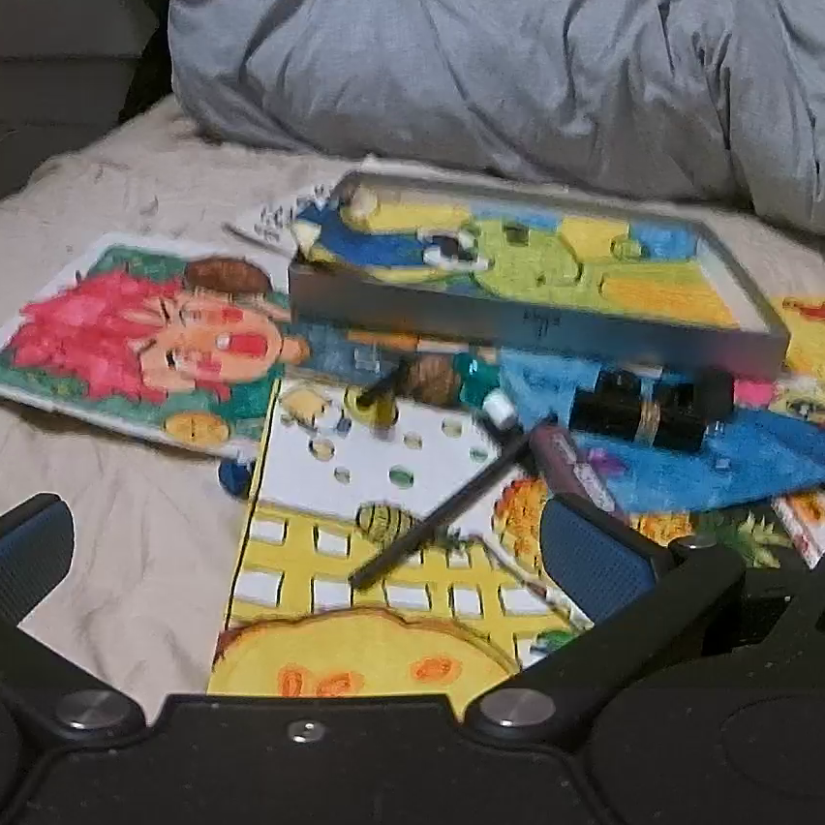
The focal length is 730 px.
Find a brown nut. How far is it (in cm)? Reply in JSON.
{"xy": [229, 275], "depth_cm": 54.3}
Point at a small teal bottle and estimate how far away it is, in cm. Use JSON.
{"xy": [488, 389], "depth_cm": 40.2}
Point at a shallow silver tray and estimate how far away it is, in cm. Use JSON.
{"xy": [530, 328], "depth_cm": 45.3}
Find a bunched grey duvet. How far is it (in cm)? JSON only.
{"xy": [541, 45], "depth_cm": 77.0}
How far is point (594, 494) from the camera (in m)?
0.312
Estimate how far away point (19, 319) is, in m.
0.453
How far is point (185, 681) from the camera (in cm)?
22.9
